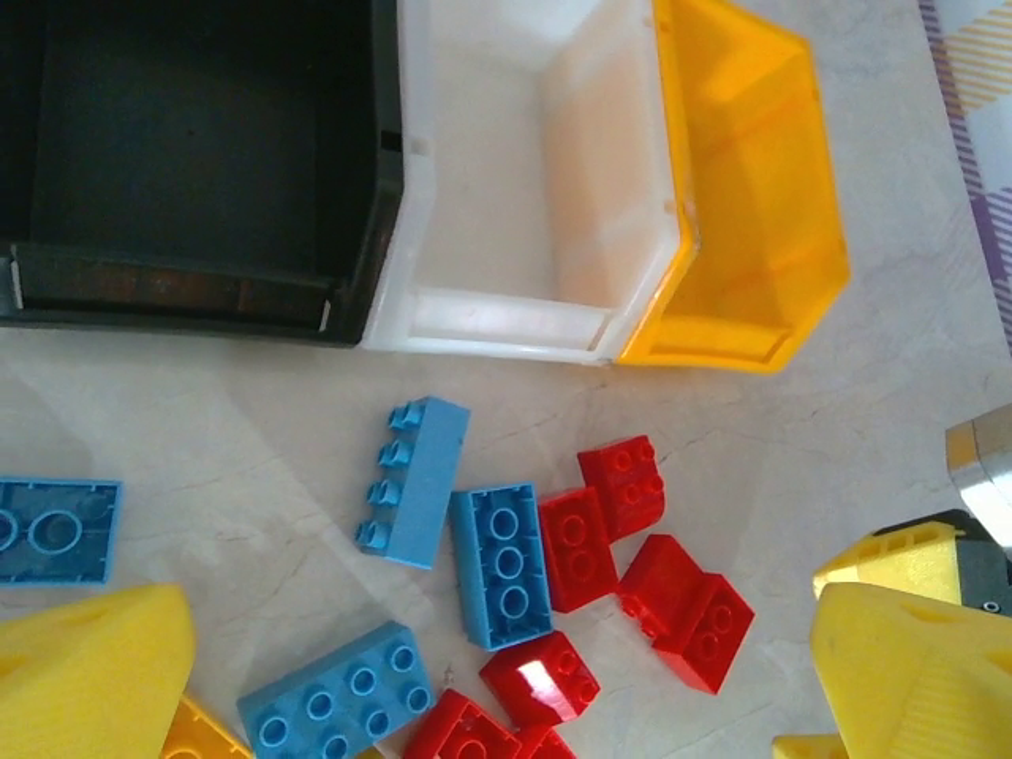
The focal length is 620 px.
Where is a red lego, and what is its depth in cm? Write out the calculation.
Location: (574, 536)
Edges: (565, 493), (587, 603)
Apparent size = sqrt((587 - 565)^2 + (603 - 493)^2) = 112 px
True size: about 4.9 cm
Distance = focal length * true size / apparent size = 620 * 4.9 / 112 = 27.1 cm
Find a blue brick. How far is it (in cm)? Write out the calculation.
Location: (408, 498)
Edges: (392, 558), (438, 399)
Apparent size = sqrt((438 - 392)^2 + (558 - 399)^2) = 166 px
True size: about 6.2 cm
Distance = focal length * true size / apparent size = 620 * 6.2 / 166 = 23.2 cm
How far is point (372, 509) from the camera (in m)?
0.254
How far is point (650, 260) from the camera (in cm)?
25.9
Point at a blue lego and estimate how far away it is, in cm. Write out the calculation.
Location: (494, 521)
Edges: (490, 489), (511, 644)
Apparent size = sqrt((511 - 490)^2 + (644 - 489)^2) = 156 px
True size: about 6.3 cm
Distance = focal length * true size / apparent size = 620 * 6.3 / 156 = 25.0 cm
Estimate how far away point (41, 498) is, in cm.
18.9
